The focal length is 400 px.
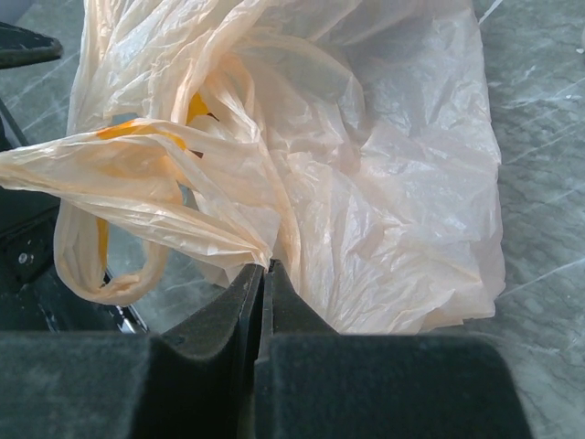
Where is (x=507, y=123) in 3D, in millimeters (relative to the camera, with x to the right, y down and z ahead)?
(146, -66, 272)

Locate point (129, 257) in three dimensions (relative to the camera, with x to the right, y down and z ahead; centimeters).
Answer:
(-14.3, 3.3, 34.2)

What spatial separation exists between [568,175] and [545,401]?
0.136m

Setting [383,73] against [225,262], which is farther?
[383,73]

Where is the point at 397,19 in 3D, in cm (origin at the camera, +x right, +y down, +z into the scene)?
(7.2, -13.9, 27.5)

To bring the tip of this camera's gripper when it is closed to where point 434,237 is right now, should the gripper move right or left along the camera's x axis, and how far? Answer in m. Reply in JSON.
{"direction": "right", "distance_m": 0.090}

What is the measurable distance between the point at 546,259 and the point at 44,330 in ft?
1.292

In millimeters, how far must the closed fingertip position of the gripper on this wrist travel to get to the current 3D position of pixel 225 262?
17

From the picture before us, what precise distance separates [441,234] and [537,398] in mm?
105

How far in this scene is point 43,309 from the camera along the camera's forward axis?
1.151ft

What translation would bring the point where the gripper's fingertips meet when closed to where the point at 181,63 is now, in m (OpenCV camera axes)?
(-0.038, -0.086, 0.021)

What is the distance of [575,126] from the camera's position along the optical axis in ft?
0.845

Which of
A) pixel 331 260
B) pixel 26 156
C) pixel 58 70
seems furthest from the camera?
pixel 58 70

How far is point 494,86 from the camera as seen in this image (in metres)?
0.282

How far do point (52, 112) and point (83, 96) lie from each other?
319 millimetres

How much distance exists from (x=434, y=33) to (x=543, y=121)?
9.3 cm

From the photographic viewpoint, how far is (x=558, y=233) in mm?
243

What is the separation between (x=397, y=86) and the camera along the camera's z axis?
0.893 ft

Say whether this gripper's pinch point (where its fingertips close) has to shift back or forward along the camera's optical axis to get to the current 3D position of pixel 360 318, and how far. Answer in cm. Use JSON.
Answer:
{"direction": "forward", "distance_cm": 6.8}

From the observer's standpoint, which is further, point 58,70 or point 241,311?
point 58,70

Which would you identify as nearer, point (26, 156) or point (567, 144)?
point (26, 156)

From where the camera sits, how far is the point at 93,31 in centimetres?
19.0

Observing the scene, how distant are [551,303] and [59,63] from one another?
53.8 cm

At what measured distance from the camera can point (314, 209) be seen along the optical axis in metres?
0.224

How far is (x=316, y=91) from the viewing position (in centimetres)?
24.7

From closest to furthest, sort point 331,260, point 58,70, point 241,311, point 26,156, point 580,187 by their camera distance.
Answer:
point 241,311 < point 26,156 < point 331,260 < point 580,187 < point 58,70

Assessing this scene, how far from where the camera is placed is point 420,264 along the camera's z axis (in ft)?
0.731
